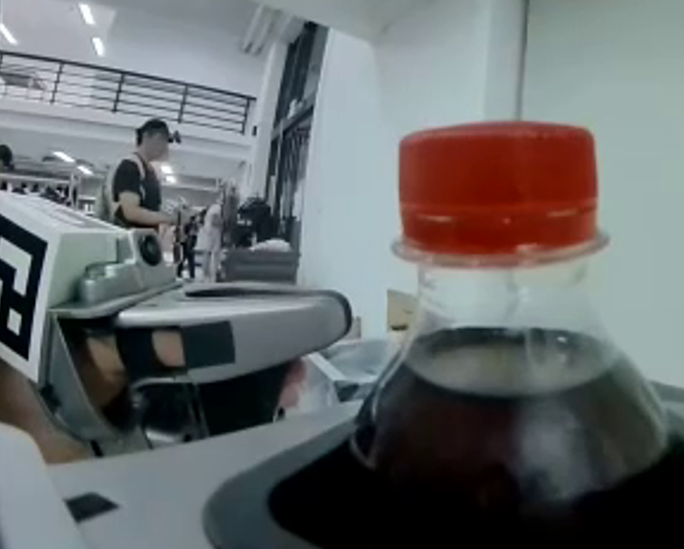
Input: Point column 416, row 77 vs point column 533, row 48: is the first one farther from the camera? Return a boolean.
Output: true
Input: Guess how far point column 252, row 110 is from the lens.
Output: 23.0 feet
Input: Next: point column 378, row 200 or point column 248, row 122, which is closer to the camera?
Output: point column 378, row 200
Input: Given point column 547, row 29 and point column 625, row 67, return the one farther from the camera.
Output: point column 547, row 29
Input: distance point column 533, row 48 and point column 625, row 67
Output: 1.6 feet
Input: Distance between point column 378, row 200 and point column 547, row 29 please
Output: 4.3 feet
